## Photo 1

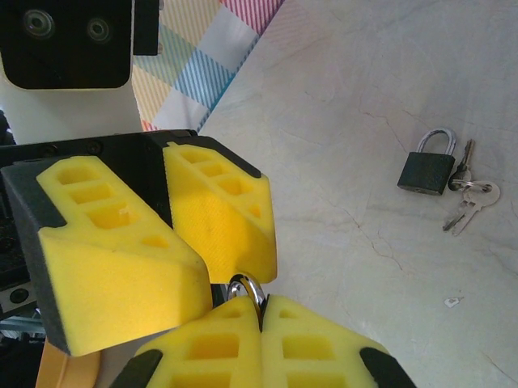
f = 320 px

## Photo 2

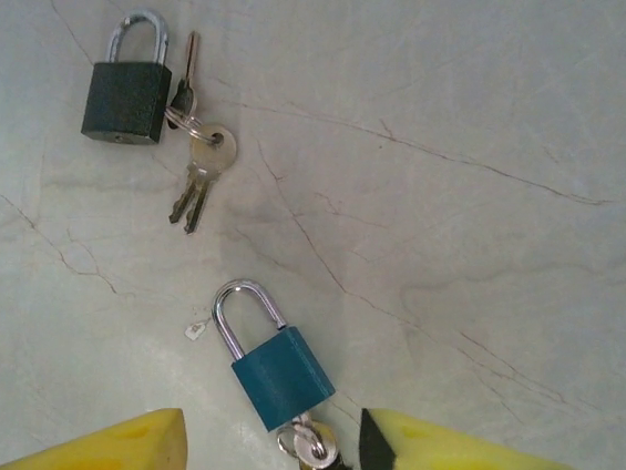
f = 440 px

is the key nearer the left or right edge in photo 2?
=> Left.
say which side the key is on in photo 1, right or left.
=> Right.
